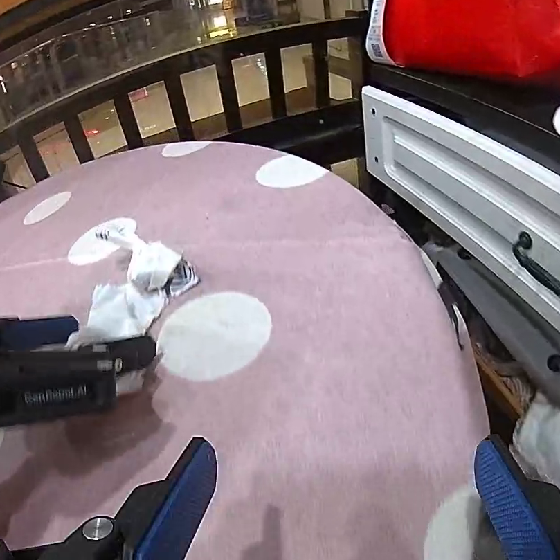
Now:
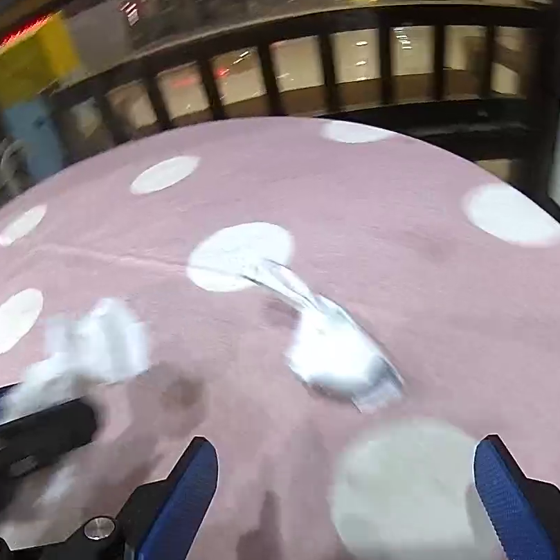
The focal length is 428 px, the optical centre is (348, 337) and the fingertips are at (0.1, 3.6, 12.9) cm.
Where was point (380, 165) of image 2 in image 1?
[203, 163]
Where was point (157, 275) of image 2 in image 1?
[45, 267]
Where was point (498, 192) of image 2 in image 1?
[282, 160]
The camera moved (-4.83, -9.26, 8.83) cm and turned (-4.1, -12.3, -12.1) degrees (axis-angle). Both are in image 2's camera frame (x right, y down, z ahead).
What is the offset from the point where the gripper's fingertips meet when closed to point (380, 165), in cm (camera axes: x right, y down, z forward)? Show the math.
Same point in image 1: (203, 163)
Lens distortion: too large to triangulate
Depth by eye ≈ 32.0 cm
Right of the camera ≈ 2.6 cm
Down from the camera ≈ -13.7 cm
From the fingertips = (right, down, depth) − fingertips = (2.6, -13.7, 32.0) − (0.1, 3.6, 12.9) = (2.5, -17.3, 19.1) cm
Between the fingers? no
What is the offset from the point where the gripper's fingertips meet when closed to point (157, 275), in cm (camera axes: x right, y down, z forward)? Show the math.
Same point in image 1: (45, 267)
Lens distortion: too large to triangulate
Depth by eye ≈ 26.1 cm
Right of the camera ≈ -12.6 cm
Down from the camera ≈ -4.1 cm
From the fingertips = (right, down, depth) − fingertips = (-12.6, -4.1, 26.1) − (0.1, 3.6, 12.9) = (-12.7, -7.7, 13.2) cm
Between the fingers? no
